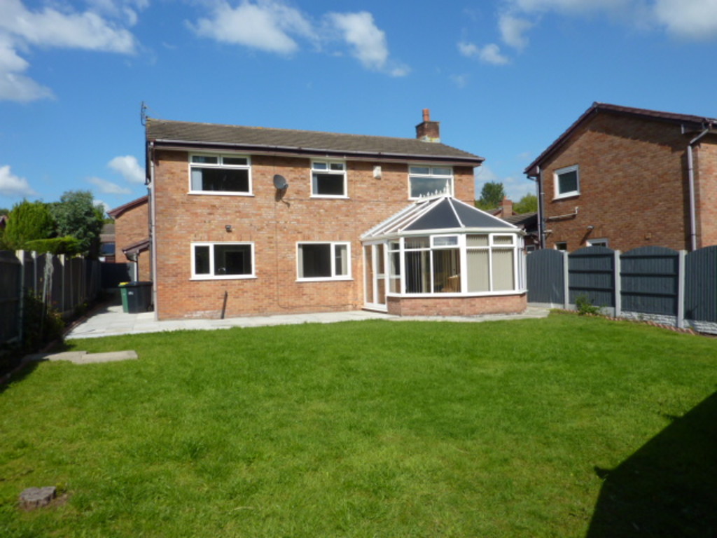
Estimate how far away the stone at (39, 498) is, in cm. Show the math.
Opposite edges: (18, 498), (55, 496)
True span ≈ 24.4 cm
Span in pixels = √((55 - 18)² + (498 - 496)²) = 37 px
Focal length ≈ 520 px
Distance = focal length · true span / span in pixels = 520 · 24.4 / 37 = 342.9 cm
